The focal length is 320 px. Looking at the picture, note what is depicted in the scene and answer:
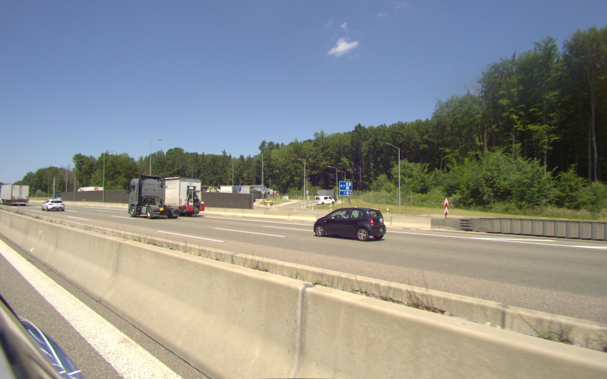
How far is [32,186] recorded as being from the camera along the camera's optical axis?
58.3 metres

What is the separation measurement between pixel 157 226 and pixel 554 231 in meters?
23.5

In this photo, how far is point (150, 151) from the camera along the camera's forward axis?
196 feet

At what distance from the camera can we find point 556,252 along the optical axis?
11980 millimetres

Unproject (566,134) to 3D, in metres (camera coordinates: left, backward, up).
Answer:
(-55.61, -65.58, 10.95)

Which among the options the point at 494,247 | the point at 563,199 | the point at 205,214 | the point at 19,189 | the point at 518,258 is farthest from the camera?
the point at 19,189

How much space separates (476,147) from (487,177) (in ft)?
86.7

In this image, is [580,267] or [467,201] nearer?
[580,267]

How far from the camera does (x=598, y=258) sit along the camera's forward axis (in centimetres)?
1057

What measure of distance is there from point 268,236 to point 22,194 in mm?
63793

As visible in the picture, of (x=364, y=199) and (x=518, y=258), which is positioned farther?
(x=364, y=199)

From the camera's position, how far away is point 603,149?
2214 inches

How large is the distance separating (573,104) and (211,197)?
216ft

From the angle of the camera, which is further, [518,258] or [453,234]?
[453,234]

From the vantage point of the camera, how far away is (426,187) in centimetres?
5793

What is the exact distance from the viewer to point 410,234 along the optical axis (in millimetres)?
12860

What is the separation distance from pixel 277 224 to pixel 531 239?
1714 cm

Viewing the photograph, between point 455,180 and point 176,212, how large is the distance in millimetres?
41046

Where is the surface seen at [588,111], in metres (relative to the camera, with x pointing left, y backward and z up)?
(-51.83, -56.46, 13.30)

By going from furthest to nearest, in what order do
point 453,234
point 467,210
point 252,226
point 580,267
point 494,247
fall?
point 467,210 > point 252,226 > point 453,234 > point 494,247 > point 580,267

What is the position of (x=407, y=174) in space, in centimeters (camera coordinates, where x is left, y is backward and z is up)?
(-2001, -5781, 250)

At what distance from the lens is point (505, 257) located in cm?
1041

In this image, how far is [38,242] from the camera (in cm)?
784
